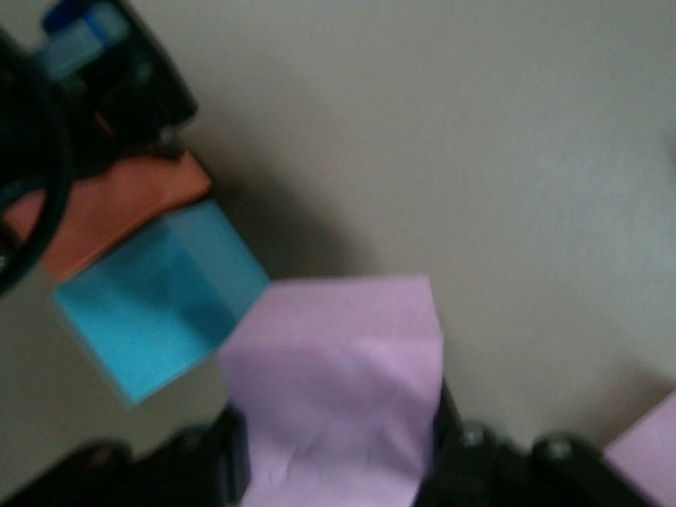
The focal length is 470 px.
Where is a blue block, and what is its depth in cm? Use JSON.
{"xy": [161, 301], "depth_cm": 19.1}
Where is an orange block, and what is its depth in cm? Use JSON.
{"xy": [113, 203], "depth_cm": 18.8}
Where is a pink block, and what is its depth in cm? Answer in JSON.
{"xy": [330, 364], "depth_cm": 11.5}
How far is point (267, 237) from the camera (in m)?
0.245
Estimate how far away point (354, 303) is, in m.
0.142
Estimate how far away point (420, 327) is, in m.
0.124
